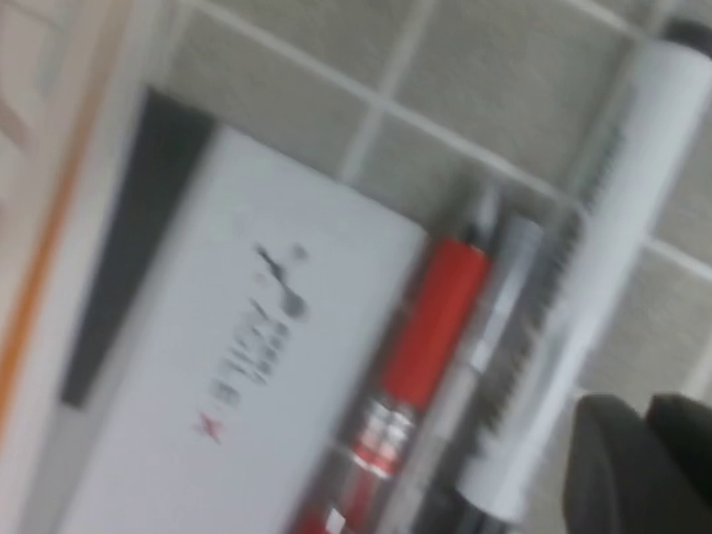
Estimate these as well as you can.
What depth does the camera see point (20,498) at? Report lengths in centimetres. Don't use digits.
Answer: Twenty-one centimetres
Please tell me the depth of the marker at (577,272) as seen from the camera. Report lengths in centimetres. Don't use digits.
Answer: Nineteen centimetres
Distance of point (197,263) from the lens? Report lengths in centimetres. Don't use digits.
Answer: Twenty centimetres
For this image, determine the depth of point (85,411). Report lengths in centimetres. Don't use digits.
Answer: Twenty centimetres
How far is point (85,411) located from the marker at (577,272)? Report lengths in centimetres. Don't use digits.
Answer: Thirteen centimetres
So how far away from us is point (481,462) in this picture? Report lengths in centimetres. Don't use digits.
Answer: Nineteen centimetres
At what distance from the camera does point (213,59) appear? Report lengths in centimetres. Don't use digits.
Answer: Nineteen centimetres
